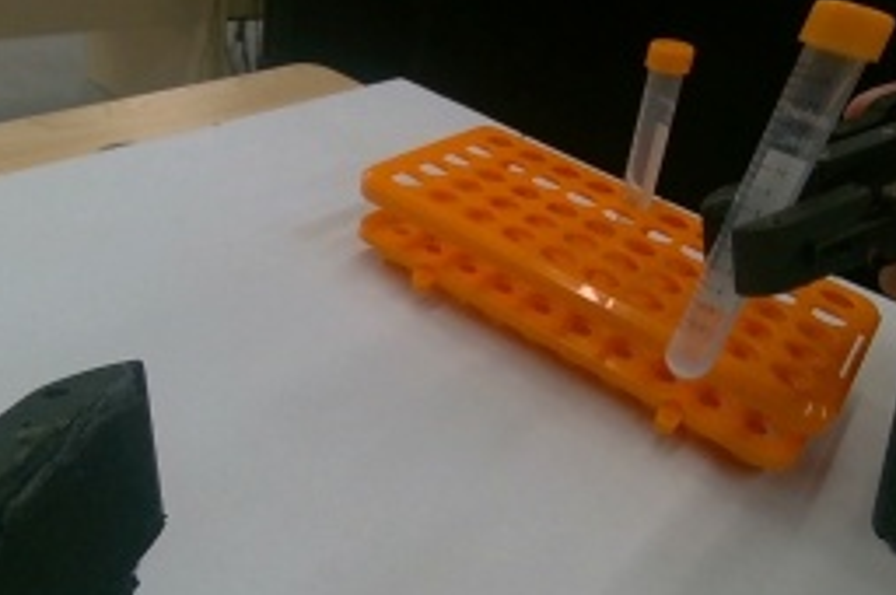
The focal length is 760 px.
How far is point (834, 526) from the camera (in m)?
0.318
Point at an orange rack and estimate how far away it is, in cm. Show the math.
Location: (512, 229)
Edge pixels: (364, 175), (842, 400)
Apparent span = √((842 − 364)² + (400 − 175)²) = 528 px
Real span ≈ 24.0 cm
Distance = focal length × real span / apparent span = 760 × 24.0 / 528 = 34.5 cm
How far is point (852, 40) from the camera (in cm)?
19.7
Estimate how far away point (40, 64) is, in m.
2.027
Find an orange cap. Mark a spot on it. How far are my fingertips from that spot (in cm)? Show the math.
Where the fingertips would meet: at (501, 428), depth ≈ 11.4 cm
Orange cap: at (848, 29), depth ≈ 19.6 cm
Ahead = object depth − fingertip depth = 19.6 − 11.4 = 8.2 cm
Right of the fingertips ≈ 9.8 cm
Down from the fingertips ≈ -9.8 cm
Total distance = √(ahead² + right² + down²) = √(8.2² + 9.8² + (-9.8)²) = 16.1 cm
